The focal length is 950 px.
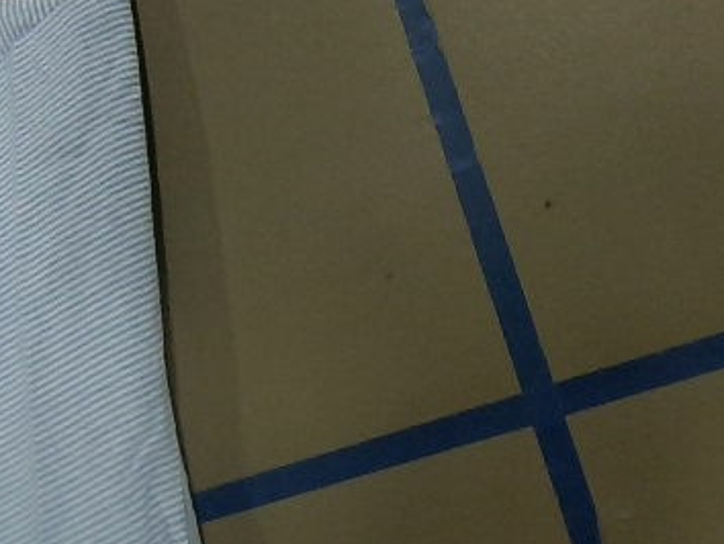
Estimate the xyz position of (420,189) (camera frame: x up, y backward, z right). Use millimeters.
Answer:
(27, -302, 19)

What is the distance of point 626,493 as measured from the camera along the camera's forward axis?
28.4cm

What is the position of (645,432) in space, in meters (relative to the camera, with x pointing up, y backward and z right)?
(-0.047, -0.284, 0.084)

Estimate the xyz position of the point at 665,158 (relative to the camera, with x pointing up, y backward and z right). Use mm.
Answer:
(34, -285, 92)

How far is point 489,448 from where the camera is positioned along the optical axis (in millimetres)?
294

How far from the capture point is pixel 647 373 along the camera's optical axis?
0.284m

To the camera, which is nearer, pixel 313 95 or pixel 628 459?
pixel 628 459

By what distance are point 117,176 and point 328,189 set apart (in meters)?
0.069

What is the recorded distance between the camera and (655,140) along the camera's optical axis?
28.5 centimetres

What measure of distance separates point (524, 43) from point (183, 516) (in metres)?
0.183

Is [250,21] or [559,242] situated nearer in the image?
[559,242]

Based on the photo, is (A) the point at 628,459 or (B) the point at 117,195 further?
(B) the point at 117,195

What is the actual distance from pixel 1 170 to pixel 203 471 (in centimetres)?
12.5

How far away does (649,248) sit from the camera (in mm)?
285

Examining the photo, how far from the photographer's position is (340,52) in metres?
0.309

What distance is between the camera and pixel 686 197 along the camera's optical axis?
0.283 m

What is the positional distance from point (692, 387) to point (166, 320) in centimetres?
16.8

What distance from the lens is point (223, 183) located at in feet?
1.037

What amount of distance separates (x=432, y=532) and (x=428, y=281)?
77 mm

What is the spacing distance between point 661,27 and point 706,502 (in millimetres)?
142

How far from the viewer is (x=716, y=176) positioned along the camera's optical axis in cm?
28.1
